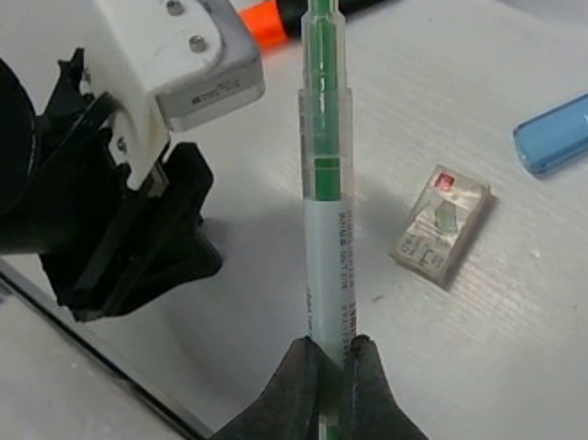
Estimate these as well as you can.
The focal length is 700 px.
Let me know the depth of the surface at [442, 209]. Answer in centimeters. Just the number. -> 34.8
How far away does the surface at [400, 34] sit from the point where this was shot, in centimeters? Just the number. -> 40.2
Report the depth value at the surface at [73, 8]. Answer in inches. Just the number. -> 19.8
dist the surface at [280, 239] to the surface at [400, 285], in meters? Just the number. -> 0.075
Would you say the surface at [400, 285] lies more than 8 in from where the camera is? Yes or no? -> yes
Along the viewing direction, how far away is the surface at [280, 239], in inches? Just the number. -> 15.5
